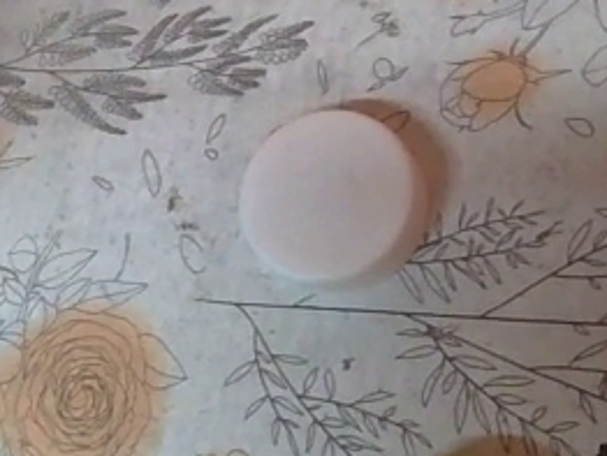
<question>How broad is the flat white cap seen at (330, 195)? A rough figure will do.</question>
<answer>4cm</answer>
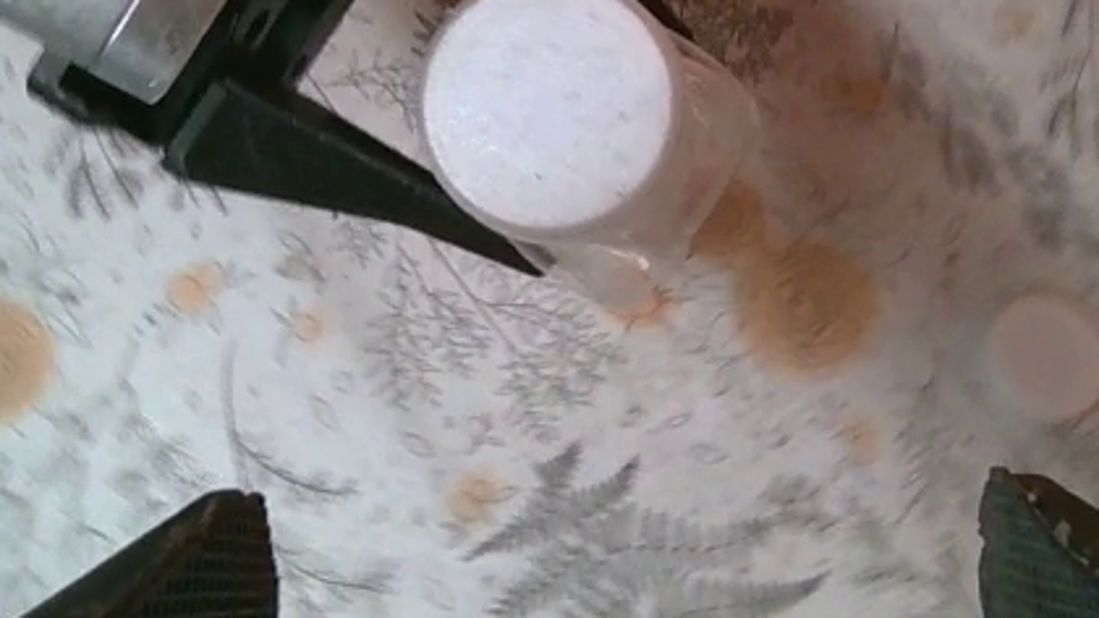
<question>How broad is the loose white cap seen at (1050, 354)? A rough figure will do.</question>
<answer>4cm</answer>
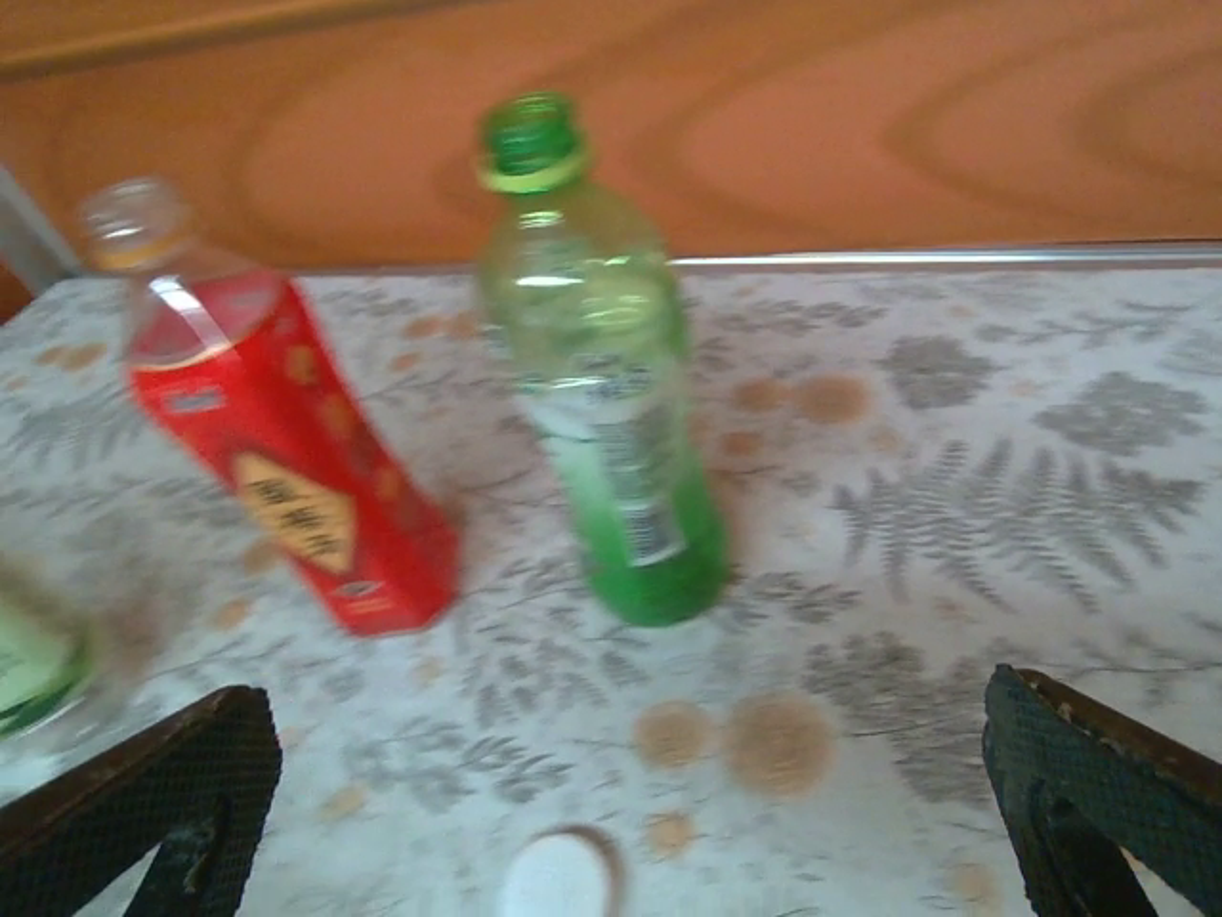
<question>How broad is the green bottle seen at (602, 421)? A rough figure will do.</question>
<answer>6cm</answer>
